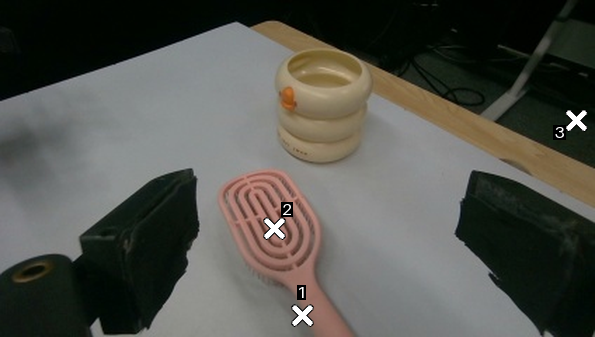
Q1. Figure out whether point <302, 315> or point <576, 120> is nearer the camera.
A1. point <302, 315>

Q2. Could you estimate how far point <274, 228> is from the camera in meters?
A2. 0.268

